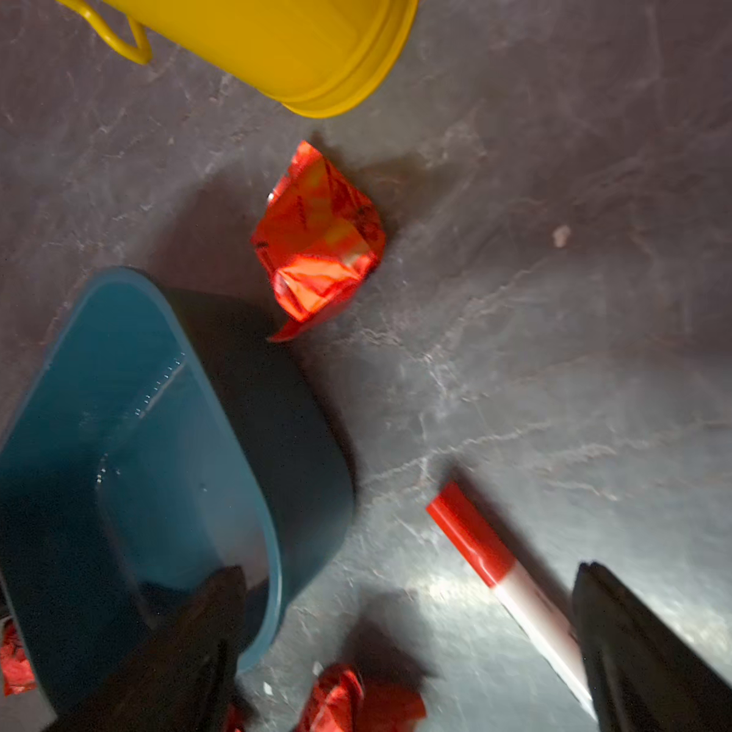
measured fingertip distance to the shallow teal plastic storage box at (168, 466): 23.4 cm
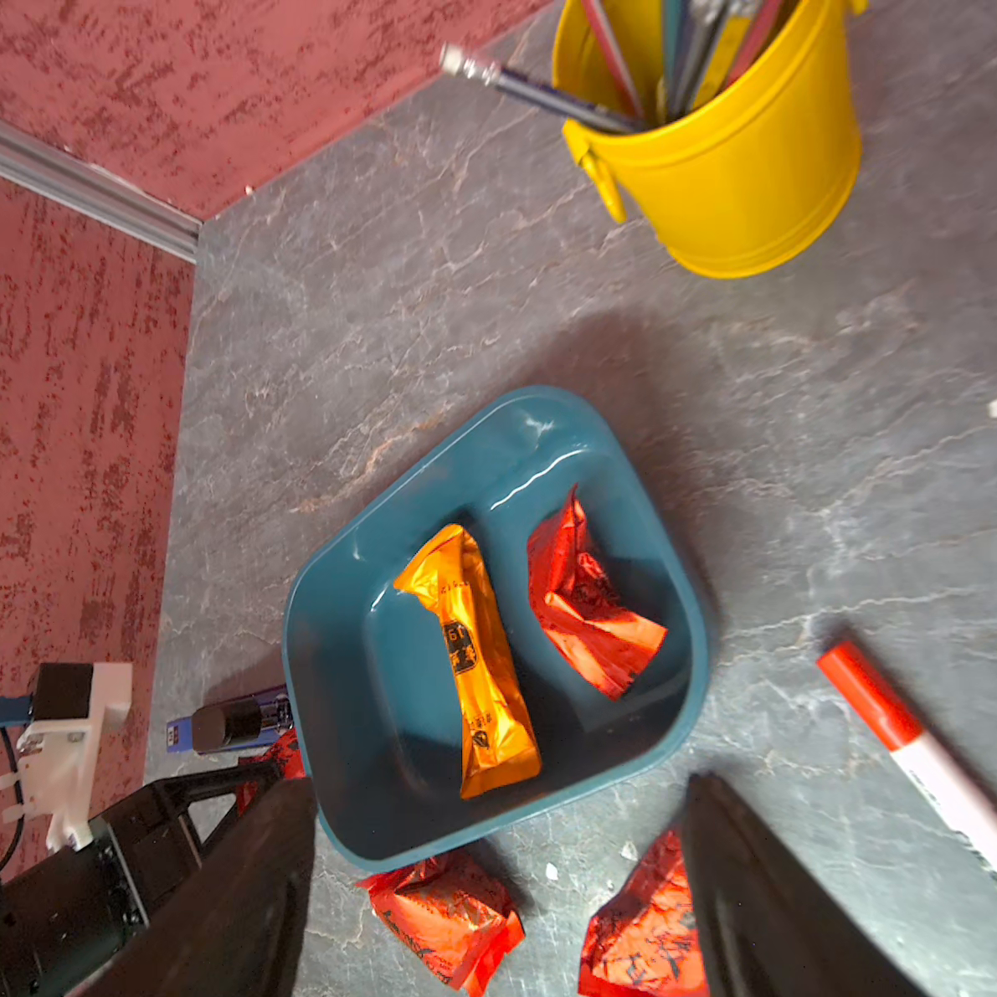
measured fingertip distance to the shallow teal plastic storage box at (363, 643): 30.7 cm
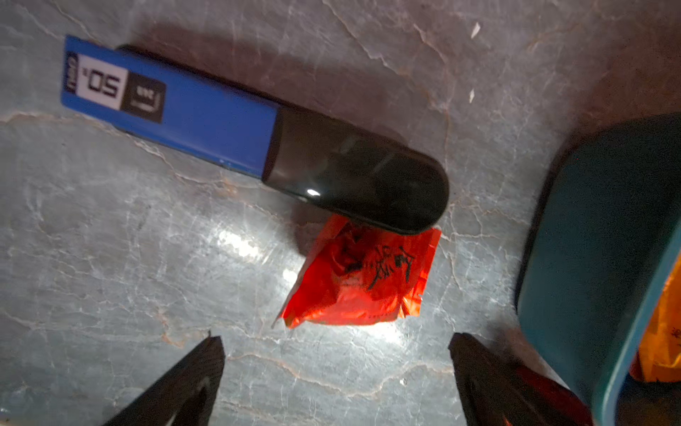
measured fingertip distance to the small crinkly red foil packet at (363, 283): 2.5 cm
